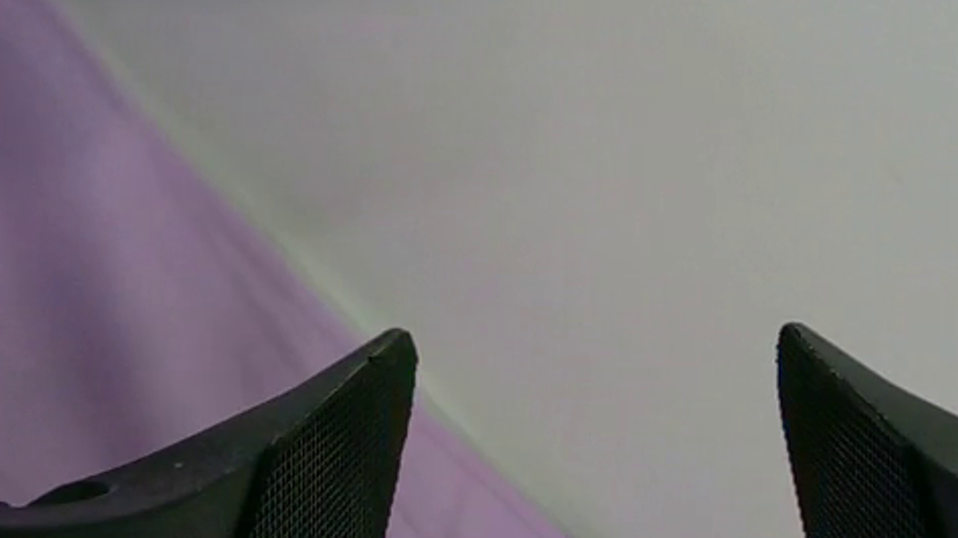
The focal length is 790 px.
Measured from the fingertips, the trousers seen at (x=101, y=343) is 195 mm away.
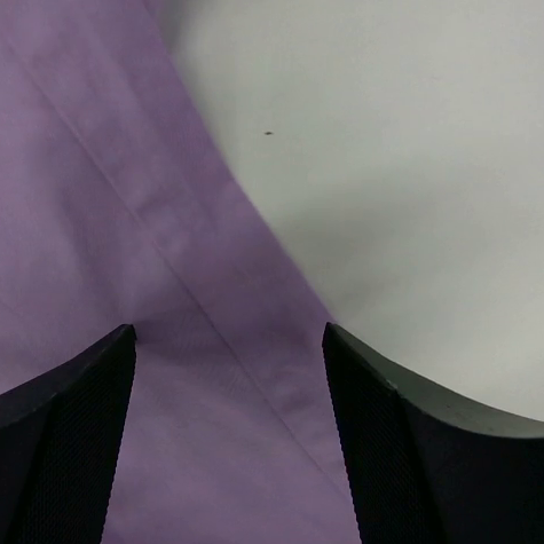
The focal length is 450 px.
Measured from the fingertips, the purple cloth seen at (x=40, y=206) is 73 mm away.
